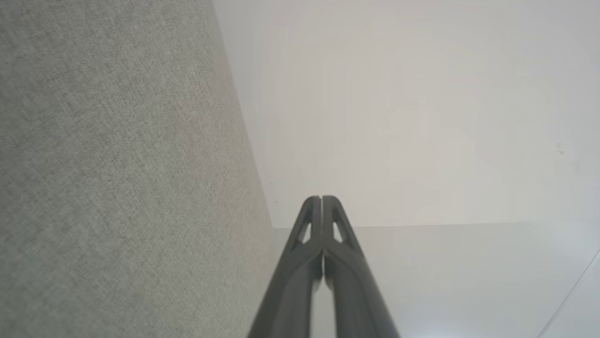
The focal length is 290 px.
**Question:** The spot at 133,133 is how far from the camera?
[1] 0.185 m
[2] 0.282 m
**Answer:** [1] 0.185 m

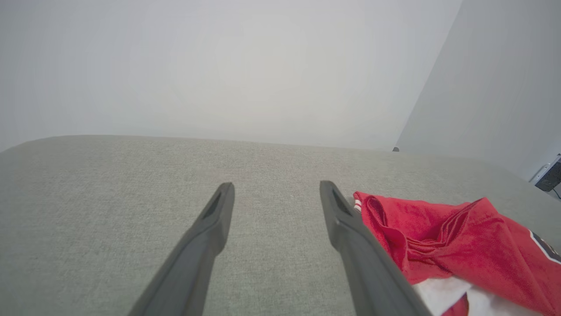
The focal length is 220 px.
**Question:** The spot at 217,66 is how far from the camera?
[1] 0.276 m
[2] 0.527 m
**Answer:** [2] 0.527 m

